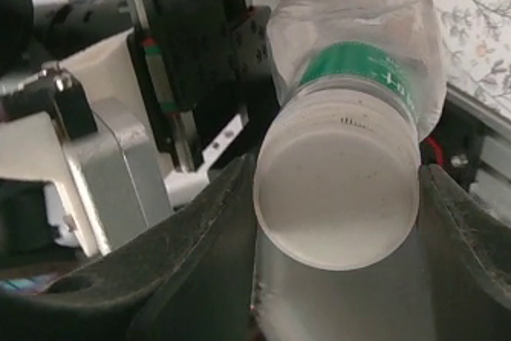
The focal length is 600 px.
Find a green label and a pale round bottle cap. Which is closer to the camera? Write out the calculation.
Green label: at (349, 58), depth ≈ 17.9 cm
Pale round bottle cap: at (335, 188), depth ≈ 13.9 cm
Depths: 13.9 < 17.9
Closer to the camera: pale round bottle cap
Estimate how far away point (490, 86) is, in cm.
46.7
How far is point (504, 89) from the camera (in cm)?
45.4
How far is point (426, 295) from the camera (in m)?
0.580
